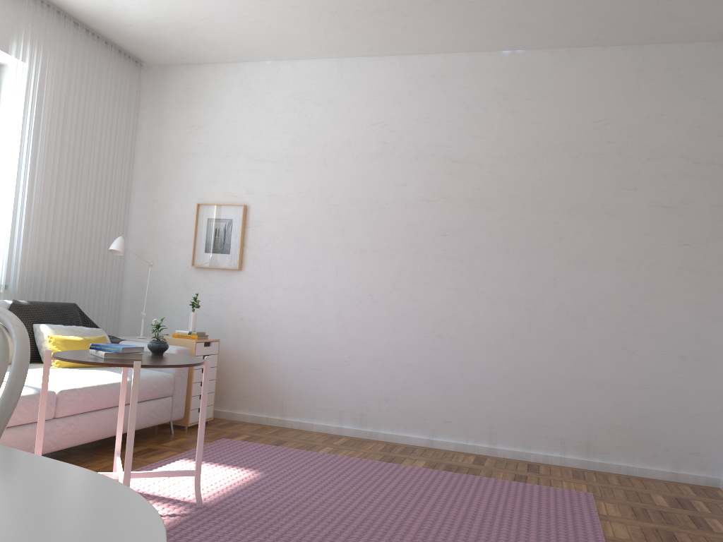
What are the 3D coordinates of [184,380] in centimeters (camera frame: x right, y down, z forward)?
(-121, 67, 429)

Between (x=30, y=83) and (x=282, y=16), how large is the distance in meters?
1.75

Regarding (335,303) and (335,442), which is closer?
(335,442)

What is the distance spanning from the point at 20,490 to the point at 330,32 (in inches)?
172

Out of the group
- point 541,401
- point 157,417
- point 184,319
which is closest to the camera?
point 157,417

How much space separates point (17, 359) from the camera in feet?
2.86

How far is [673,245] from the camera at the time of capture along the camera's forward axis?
4150 millimetres

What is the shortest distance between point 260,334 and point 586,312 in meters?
2.44

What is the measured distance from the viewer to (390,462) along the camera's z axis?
156 inches

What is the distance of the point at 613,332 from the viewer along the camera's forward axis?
4.22 metres

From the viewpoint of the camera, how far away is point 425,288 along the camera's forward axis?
15.1 feet

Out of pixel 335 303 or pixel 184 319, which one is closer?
pixel 335 303

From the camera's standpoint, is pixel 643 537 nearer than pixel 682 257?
Yes

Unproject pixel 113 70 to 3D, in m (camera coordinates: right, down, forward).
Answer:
(-1.97, -1.68, 4.97)

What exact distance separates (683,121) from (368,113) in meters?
2.20

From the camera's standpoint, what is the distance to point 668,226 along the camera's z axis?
4.17 metres

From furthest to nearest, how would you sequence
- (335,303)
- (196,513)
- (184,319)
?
(184,319)
(335,303)
(196,513)

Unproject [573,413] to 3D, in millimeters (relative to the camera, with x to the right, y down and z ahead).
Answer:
(1443, 898, 4259)

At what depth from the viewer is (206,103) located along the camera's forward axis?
5.23 m

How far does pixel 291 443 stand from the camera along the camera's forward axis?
4294mm

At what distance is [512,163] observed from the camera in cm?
448

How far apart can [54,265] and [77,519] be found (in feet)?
14.7

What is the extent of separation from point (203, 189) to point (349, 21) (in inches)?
72.0
